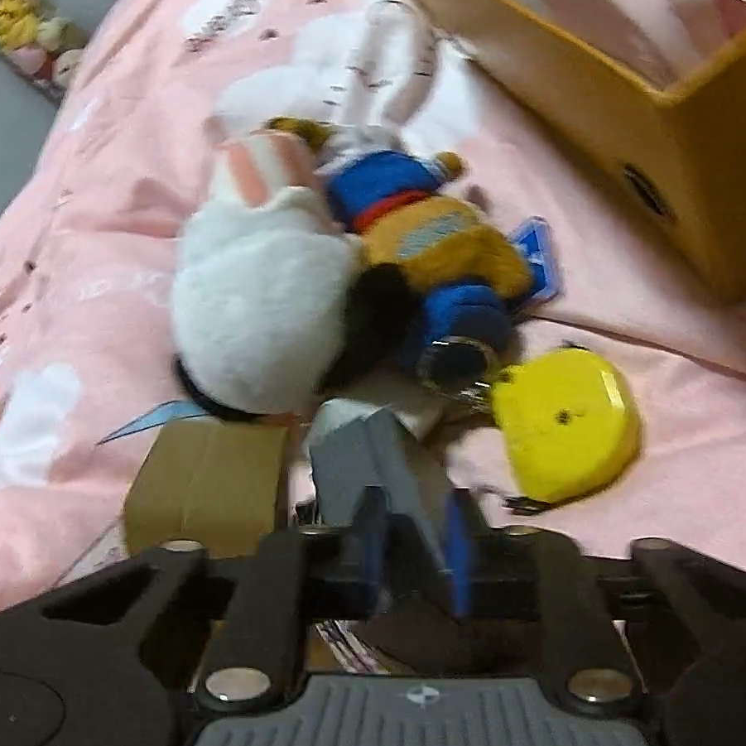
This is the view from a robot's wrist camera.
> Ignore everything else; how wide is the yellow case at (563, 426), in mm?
51 millimetres
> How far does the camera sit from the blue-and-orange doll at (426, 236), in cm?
24.8 centimetres
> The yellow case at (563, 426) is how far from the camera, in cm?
21.8 centimetres
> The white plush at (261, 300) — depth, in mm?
216 millimetres
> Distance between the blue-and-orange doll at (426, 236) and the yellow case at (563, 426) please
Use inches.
3.7 inches
